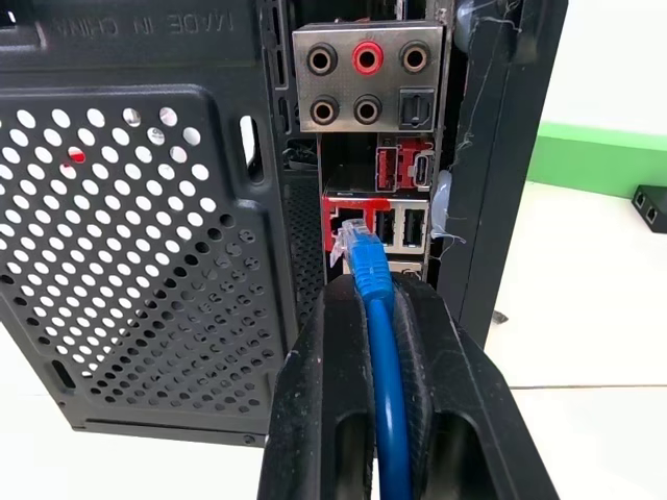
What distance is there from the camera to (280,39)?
0.347 ft

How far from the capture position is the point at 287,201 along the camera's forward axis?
12.8 centimetres

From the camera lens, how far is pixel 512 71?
0.099 meters

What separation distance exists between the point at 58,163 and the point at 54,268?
4.5cm

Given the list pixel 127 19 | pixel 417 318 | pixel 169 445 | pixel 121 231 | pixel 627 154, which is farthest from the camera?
pixel 627 154

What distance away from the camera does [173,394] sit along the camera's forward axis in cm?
18.2

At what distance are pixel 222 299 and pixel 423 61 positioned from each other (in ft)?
0.330

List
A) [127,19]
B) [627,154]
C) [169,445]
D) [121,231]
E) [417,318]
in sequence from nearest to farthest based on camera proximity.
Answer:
[417,318], [127,19], [121,231], [169,445], [627,154]

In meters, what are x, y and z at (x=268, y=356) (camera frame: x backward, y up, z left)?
(-0.163, -0.043, 0.024)

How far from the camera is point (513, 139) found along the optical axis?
0.355 ft

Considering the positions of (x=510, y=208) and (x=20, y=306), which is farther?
(x=20, y=306)

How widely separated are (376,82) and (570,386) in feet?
0.639

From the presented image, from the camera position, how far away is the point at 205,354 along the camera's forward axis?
167 millimetres

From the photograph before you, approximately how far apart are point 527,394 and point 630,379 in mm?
58

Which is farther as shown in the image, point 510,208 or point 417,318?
point 510,208

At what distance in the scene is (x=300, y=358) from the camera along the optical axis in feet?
0.221

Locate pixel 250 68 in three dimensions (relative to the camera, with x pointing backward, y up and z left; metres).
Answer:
(-0.104, 0.046, 0.020)

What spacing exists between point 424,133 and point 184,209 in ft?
0.250

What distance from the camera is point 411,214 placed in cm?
12.9

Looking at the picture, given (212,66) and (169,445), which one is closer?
(212,66)

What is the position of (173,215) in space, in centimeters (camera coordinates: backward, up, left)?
(-13.0, 1.1, 4.9)

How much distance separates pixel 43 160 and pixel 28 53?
0.101ft

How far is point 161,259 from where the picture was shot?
0.141m
